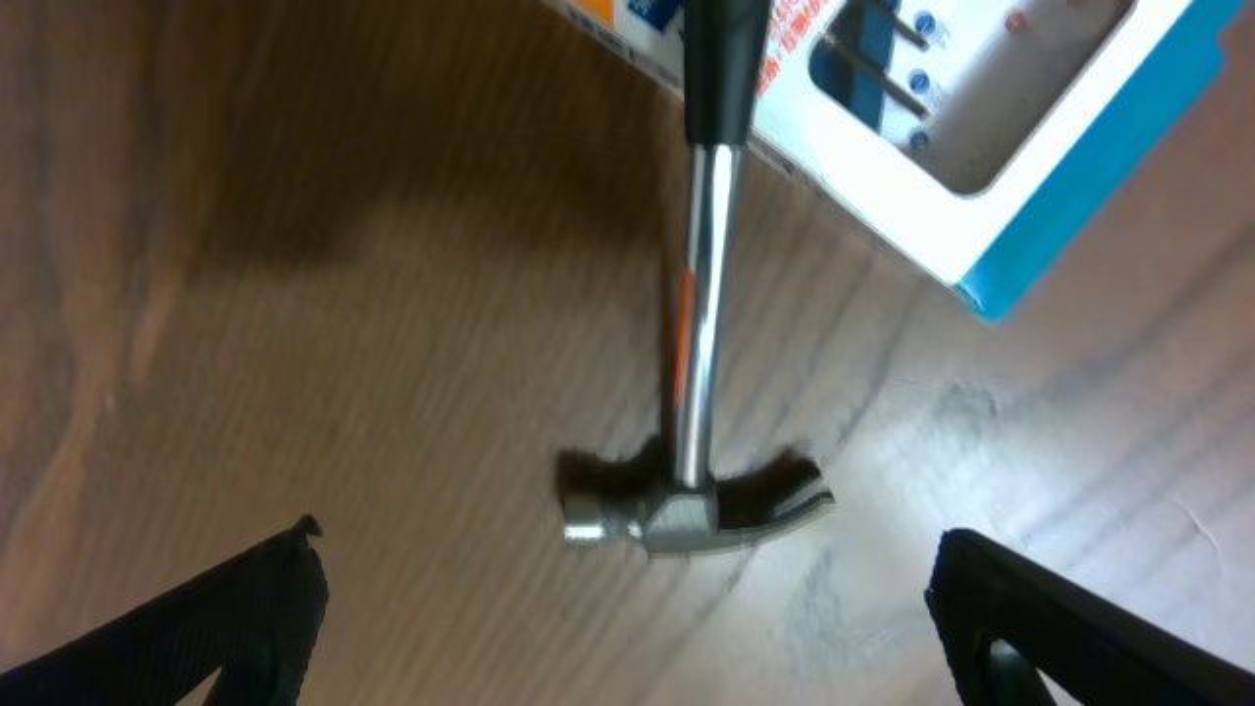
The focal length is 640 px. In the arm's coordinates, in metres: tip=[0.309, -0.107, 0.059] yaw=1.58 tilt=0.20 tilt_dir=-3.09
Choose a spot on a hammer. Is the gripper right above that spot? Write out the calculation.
Hammer: pixel (652, 499)
Going straight down, the gripper lands at: (625, 421)
Offset right in the picture ≈ 0.007 m
Offset up in the picture ≈ -0.019 m
Picture right, in the arm's axes = (cos(yaw), sin(yaw)) = (cos(1.58), sin(1.58)) = (-0.009, 1.000)
Picture up, in the arm's axes = (-sin(yaw), cos(yaw)) = (-1.000, -0.009)
Move = offset right × picture right + offset up × picture up = 0.007 × (-0.009, 1.000) + (-0.019) × (-1.000, -0.009) = (0.019, 0.007) m
Goal = tip + move = (0.309, -0.107) + (0.019, 0.007) = (0.328, -0.100) m
Length of the move = √(0.019² + 0.007²) = 0.02025 m
Lined up (within 0.02 m)? 0.02025 ≥ 0.02, so no
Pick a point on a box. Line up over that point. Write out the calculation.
Box: pixel (965, 114)
Going straight down, the gripper lands at: (625, 421)
Offset right in the picture ≈ 0.071 m
Offset up in the picture ≈ 0.073 m
Picture right, in the arm's axes = (cos(yaw), sin(yaw)) = (cos(1.58), sin(1.58)) = (-0.009, 1.000)
Picture up, in the arm's axes = (-sin(yaw), cos(yaw)) = (-1.000, -0.009)
Move = offset right × picture right + offset up × picture up = 0.071 × (-0.009, 1.000) + 0.073 × (-1.000, -0.009) = (-0.074, 0.070) m
Goal = tip + move = (0.309, -0.107) + (-0.074, 0.070) = (0.235, -0.037) m
Length of the move = √((-0.074)² + 0.070²) = 0.102 m
Lined up before moving (within 0.02 m)? 0.102 ≥ 0.02, so no
